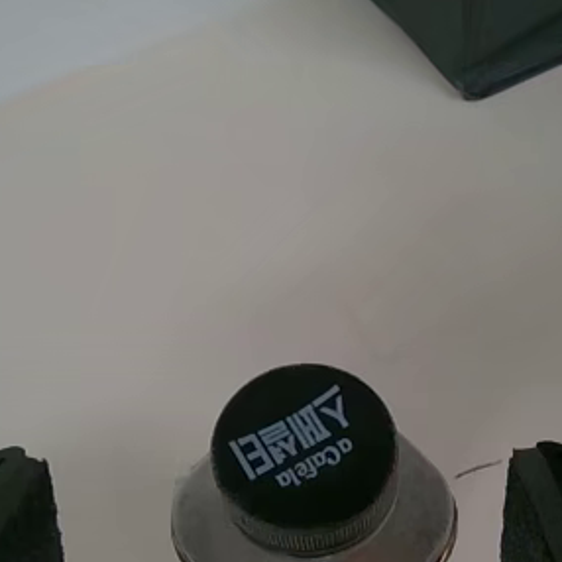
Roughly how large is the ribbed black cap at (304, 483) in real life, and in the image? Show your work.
Real size ~ 3.9 cm
Endpoints: (304, 366), (304, 553)
Size in the image = 553 - 366 = 187 px
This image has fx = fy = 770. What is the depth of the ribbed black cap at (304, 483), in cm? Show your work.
Depth = focal length * real size / size in the image = 770 * 3.9 / 187 = 16.1 cm
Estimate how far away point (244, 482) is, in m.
0.155
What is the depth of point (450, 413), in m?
0.345
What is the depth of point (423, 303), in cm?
37.0
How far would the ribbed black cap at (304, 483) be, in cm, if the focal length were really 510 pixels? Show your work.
Depth = focal length * real size / size in the image = 510 * 3.9 / 187 = 10.6 cm
